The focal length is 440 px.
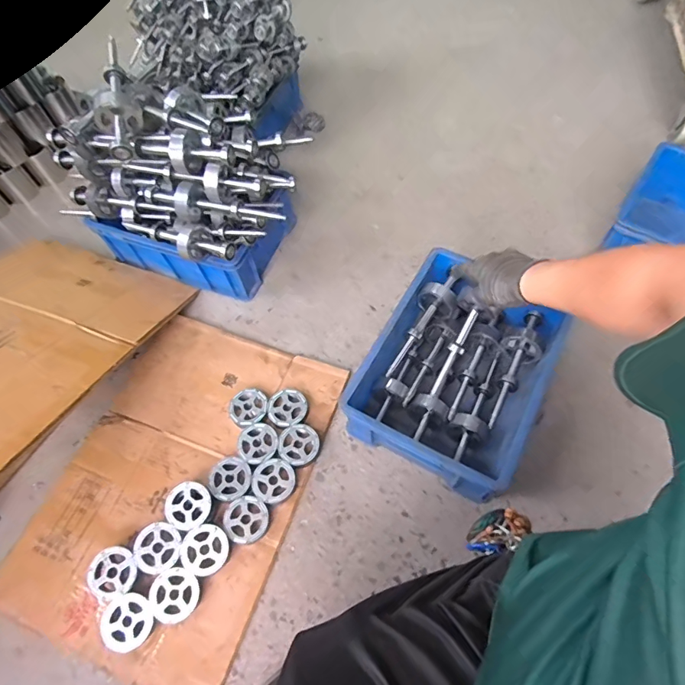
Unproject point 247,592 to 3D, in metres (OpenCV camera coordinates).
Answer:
(-0.162, 0.425, 0.755)

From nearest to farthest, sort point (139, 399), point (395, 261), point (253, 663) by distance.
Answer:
point (253, 663) < point (139, 399) < point (395, 261)

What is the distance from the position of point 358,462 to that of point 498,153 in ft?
2.88

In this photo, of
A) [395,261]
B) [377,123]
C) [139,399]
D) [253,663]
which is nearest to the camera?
[253,663]

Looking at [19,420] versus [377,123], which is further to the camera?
[377,123]

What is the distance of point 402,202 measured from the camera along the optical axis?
47.03 inches

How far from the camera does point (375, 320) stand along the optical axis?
1014 mm

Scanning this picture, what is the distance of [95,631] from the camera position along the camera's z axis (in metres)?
0.72

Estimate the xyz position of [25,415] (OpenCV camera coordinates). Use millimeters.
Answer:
(-517, 119, 726)

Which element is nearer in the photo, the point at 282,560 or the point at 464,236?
the point at 282,560

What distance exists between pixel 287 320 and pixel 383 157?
1.922ft

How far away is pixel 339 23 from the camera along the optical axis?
1717 mm

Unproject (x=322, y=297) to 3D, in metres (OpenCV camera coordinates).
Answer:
(-0.048, -0.106, 1.054)

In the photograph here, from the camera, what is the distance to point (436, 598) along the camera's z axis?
42.3 centimetres

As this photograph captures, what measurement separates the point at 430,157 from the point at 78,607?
1298 mm

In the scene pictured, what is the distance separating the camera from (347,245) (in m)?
1.11

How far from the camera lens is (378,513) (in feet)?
2.64

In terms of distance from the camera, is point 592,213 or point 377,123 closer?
point 592,213

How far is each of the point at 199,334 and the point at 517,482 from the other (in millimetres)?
736

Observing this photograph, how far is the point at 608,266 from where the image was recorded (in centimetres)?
42.8

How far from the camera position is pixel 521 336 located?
2.755ft

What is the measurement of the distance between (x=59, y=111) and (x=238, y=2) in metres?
0.62

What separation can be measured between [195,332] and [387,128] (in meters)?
0.81
